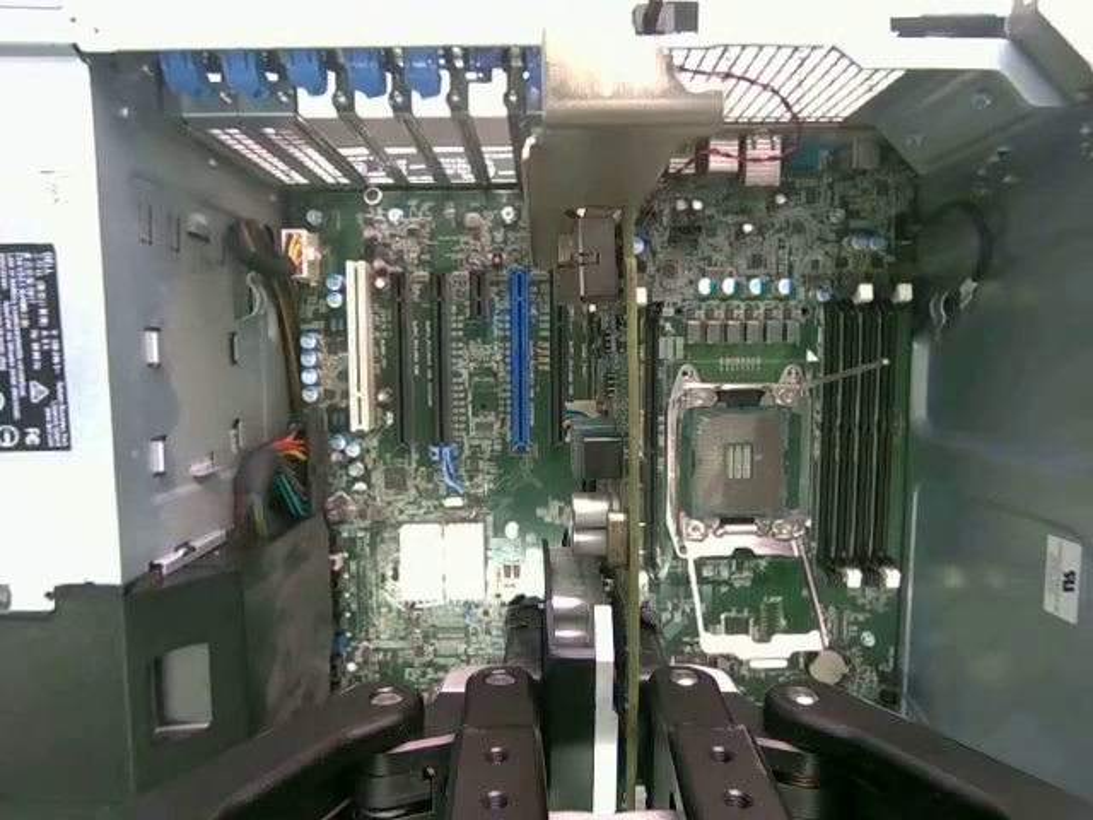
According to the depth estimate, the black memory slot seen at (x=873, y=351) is 34.9 centimeters from the camera.
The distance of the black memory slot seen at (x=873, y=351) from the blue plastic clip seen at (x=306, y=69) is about 29.3 centimeters.
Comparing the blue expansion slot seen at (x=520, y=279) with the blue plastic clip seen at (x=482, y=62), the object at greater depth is the blue expansion slot.
